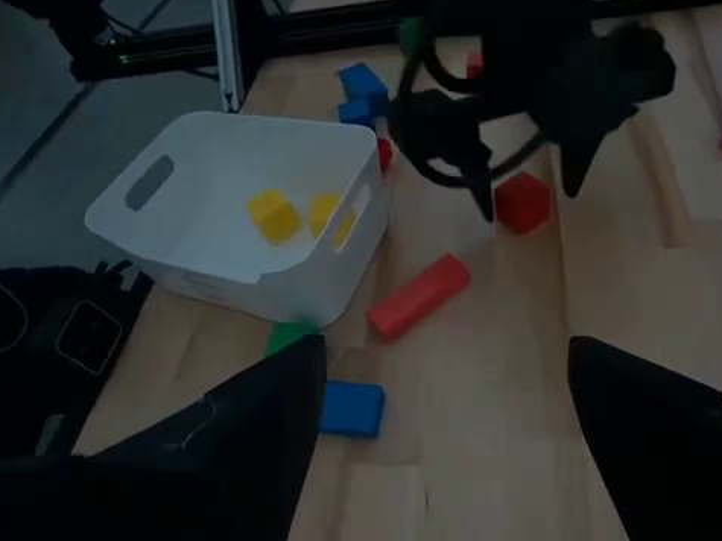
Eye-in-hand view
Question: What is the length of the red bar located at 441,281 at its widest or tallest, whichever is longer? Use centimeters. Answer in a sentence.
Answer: My estimate is 7.7 cm.

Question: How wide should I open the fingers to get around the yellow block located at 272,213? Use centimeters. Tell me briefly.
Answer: About 3.2 cm, judging by the image.

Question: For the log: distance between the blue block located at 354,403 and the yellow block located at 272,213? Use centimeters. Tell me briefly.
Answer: 17.8 cm

